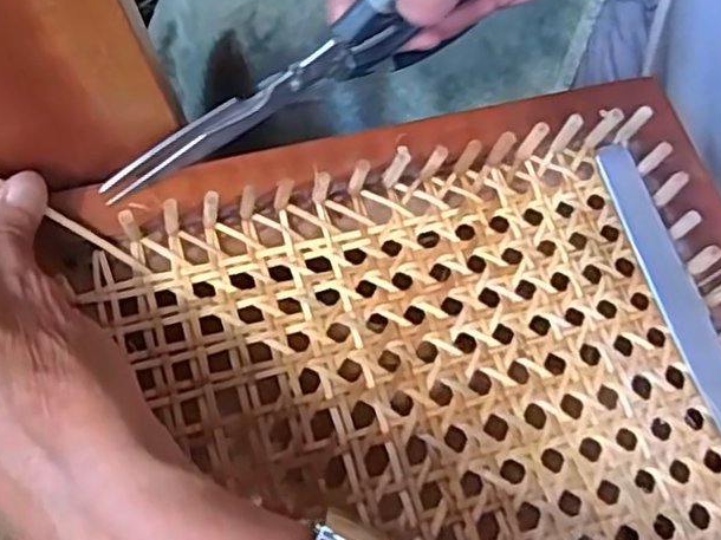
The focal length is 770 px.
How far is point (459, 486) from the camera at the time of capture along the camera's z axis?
0.918ft

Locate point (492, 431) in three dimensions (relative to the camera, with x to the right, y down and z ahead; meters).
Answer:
(0.046, 0.057, 0.290)

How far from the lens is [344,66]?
317mm

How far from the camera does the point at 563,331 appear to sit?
306mm

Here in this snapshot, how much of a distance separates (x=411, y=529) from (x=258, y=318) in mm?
90

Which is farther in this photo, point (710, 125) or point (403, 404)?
point (710, 125)

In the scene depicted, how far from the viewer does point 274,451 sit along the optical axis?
273mm

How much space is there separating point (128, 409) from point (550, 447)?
15.7cm

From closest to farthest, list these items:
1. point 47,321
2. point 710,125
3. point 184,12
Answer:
point 47,321, point 710,125, point 184,12

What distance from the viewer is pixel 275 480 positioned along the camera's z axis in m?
0.27

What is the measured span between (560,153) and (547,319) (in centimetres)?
7.5

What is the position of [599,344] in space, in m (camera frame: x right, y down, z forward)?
(0.090, 0.027, 0.307)

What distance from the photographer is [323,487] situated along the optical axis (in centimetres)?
27.2

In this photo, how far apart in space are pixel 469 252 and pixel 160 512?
0.17 m

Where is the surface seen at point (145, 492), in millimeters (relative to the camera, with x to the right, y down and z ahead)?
(-54, 55, 192)

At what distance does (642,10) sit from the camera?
489 mm

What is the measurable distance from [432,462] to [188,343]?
0.316 ft

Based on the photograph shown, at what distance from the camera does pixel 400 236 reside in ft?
1.01

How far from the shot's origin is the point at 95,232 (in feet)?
0.94

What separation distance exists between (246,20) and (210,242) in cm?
20.1

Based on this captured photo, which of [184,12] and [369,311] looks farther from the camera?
[184,12]

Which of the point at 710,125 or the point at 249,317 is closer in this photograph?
the point at 249,317

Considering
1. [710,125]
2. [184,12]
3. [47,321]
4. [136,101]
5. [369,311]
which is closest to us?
[47,321]
